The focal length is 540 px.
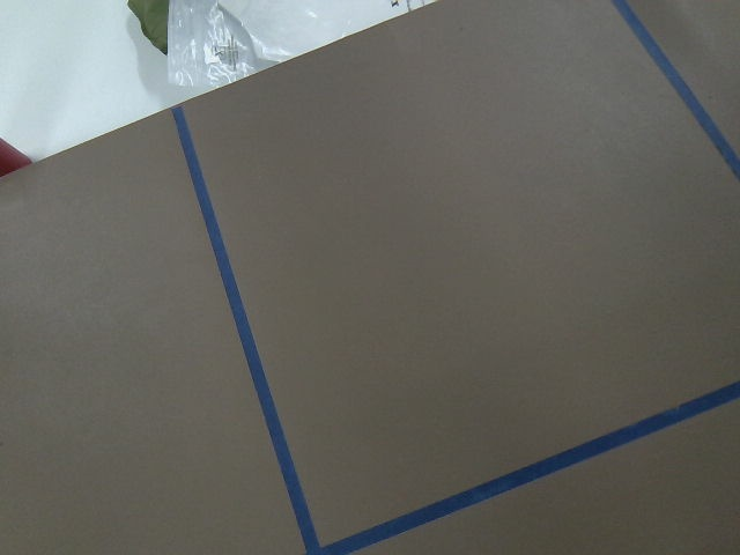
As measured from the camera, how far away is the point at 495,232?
16.54 inches

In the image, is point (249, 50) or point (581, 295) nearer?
point (581, 295)

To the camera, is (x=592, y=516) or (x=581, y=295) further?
(x=581, y=295)

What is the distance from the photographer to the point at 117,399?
0.417 m

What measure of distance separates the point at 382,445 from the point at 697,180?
1.028 ft

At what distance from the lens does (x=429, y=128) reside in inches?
17.85

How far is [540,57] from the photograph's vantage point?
46.1 centimetres

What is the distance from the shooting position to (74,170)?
0.483 meters

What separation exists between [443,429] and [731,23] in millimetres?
415

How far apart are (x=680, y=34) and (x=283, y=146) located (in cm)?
35.0

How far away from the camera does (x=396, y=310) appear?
0.412 m

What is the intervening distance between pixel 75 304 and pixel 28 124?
273 mm

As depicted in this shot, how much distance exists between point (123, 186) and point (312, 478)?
0.977 feet

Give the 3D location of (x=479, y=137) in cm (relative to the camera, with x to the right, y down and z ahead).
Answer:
(9.0, -11.9, 44.6)

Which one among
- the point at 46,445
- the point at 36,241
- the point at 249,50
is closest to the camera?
the point at 46,445

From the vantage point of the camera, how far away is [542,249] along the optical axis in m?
0.412

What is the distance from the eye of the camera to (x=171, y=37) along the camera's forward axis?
58.0 centimetres

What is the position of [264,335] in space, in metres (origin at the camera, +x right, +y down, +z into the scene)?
(-0.083, 0.043, 0.418)

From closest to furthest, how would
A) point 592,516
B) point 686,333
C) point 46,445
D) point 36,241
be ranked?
1. point 592,516
2. point 686,333
3. point 46,445
4. point 36,241

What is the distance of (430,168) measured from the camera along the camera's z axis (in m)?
0.443

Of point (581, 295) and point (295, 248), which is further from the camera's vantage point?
point (295, 248)

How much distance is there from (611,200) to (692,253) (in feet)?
0.227

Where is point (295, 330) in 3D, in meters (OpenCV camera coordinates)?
(-0.058, 0.038, 0.416)
